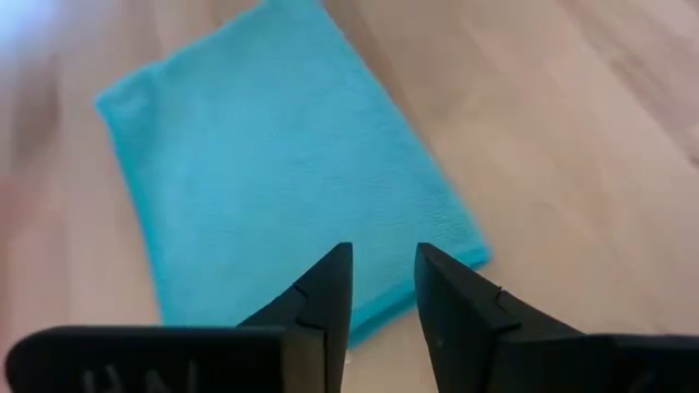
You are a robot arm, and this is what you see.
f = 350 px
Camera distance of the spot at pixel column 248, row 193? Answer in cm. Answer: 20.0
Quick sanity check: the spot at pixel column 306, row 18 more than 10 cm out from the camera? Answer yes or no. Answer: Yes
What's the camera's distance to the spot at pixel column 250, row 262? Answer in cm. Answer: 18.8
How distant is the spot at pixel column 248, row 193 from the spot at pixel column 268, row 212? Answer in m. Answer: 0.018
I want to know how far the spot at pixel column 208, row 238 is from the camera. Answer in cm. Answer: 19.8
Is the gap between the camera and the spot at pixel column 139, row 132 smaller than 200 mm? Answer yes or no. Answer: No
